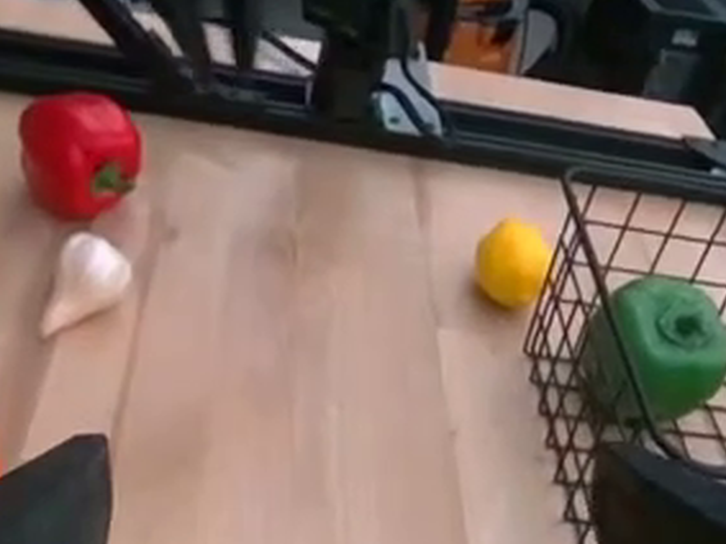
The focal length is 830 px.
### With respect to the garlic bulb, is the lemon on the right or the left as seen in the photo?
Right.

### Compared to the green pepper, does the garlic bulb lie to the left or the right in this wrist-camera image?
Left.

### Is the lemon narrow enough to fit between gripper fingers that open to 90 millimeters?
Yep.

